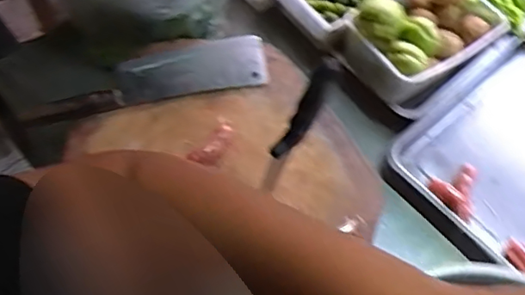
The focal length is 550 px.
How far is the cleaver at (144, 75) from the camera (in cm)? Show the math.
Edges: (23, 112), (266, 67)
Real span ~ 37.2 cm
Span in pixels = sqrt((266 - 23)**2 + (112 - 67)**2) = 247 px
Depth = focal length * real span / span in pixels = 550 * 37.2 / 247 = 82.8 cm
